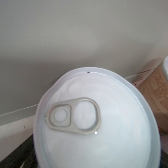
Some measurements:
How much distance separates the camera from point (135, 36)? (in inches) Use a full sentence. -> The camera is separated from point (135, 36) by 3.1 inches.
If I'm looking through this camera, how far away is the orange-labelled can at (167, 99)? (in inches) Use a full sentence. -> Relative to the camera, the orange-labelled can at (167, 99) sits at a depth of 3.5 inches.
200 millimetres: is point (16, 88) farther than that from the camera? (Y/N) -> N
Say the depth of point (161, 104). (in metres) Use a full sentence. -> From where the picture was taken, point (161, 104) is about 0.096 metres away.
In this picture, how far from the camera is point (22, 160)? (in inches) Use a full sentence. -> From the viewpoint of this photo, point (22, 160) is 2.8 inches away.
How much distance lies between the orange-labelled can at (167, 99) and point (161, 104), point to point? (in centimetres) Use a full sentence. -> A straight line from the orange-labelled can at (167, 99) to point (161, 104) would be 0.9 centimetres long.
